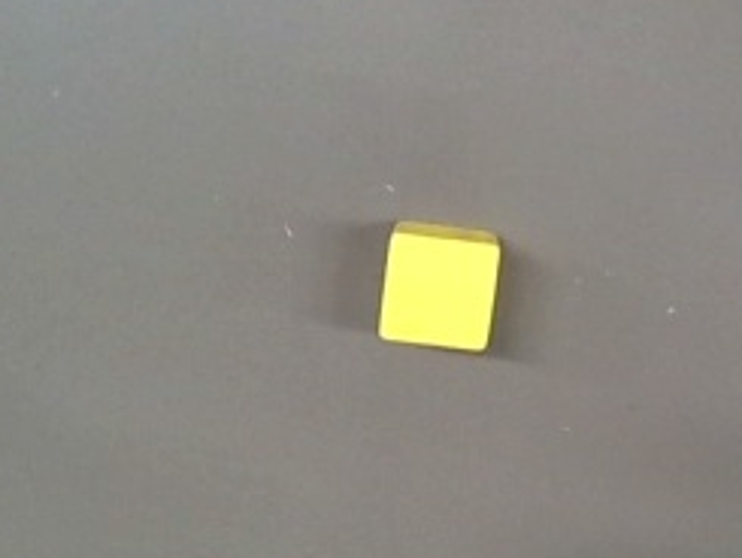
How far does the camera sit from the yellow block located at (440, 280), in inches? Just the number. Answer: 20.8
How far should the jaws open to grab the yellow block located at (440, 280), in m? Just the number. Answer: 0.050
